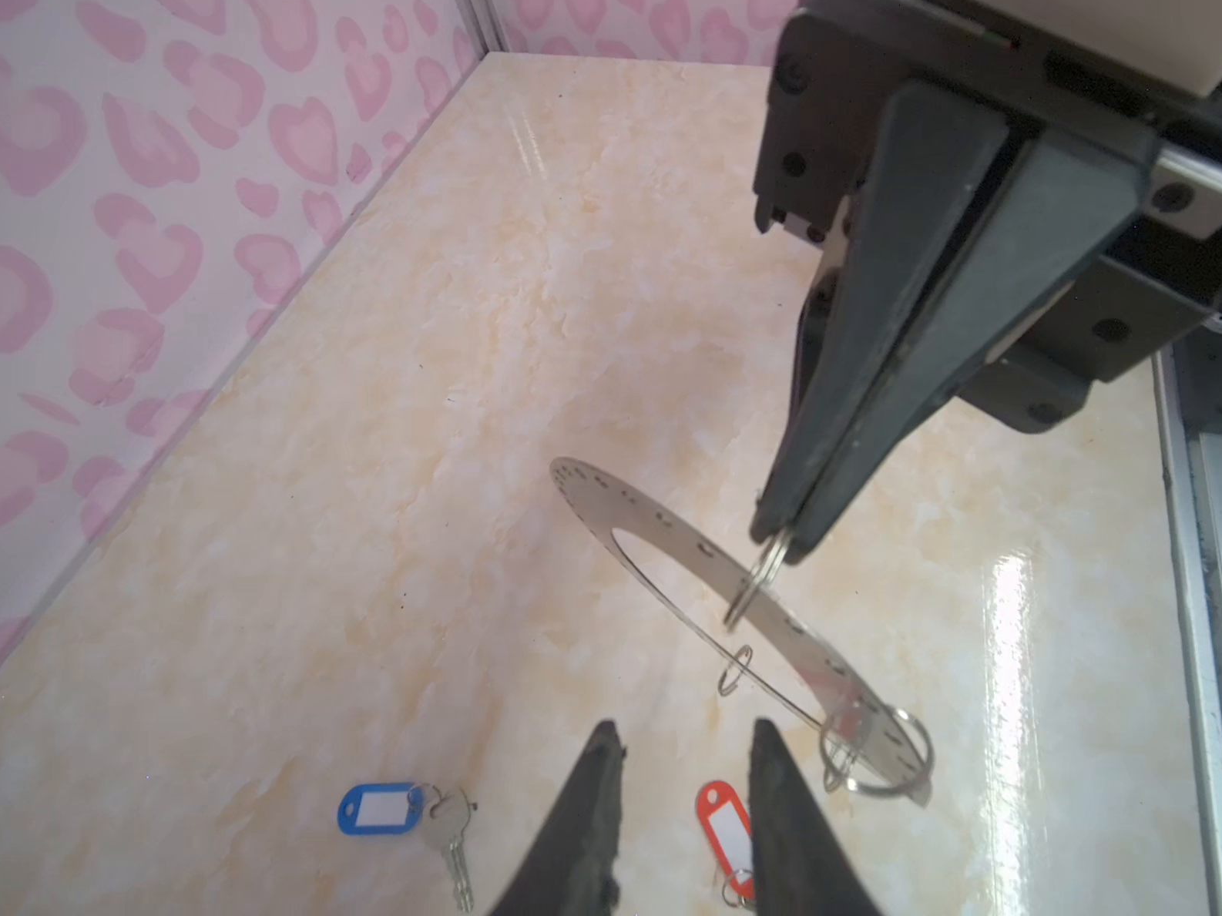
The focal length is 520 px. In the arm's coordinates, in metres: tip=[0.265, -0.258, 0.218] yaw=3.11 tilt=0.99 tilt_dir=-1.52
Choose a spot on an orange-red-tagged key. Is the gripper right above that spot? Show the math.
Orange-red-tagged key: at (723, 817)
Going straight down, the gripper lands at: (727, 765)
Error right in the image ≈ -0.003 m
Error up in the image ≈ -0.021 m
Image right, in the arm's axes = (cos(yaw), sin(yaw)) = (cos(3.11), sin(3.11)) = (-1.000, 0.032)
Image up, in the arm's axes = (-sin(yaw), cos(yaw)) = (-0.032, -1.000)
Move = error right × image right + error up × image up = -0.003 × (-1.000, 0.032) + (-0.021) × (-0.032, -1.000) = (0.004, 0.021) m
New position = tip + move = (0.265, -0.258) + (0.004, 0.021) = (0.269, -0.237) m
Length of the move = √(0.004² + 0.021²) = 0.021 m
Lined up (within 0.02 m)? 0.021 ≥ 0.02, so no
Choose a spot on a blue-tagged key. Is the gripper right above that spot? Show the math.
Blue-tagged key: at (382, 809)
Going straight down, the gripper lands at: (727, 765)
Error right in the image ≈ -0.189 m
Error up in the image ≈ -0.018 m
Image right, in the arm's axes = (cos(yaw), sin(yaw)) = (cos(3.11), sin(3.11)) = (-1.000, 0.032)
Image up, in the arm's axes = (-sin(yaw), cos(yaw)) = (-0.032, -1.000)
Move = error right × image right + error up × image up = -0.189 × (-1.000, 0.032) + (-0.018) × (-0.032, -1.000) = (0.190, 0.012) m
New position = tip + move = (0.265, -0.258) + (0.190, 0.012) = (0.455, -0.246) m
Length of the move = √(0.190² + 0.012²) = 0.190 m
Lined up (within 0.02 m)? 0.190 ≥ 0.02, so no
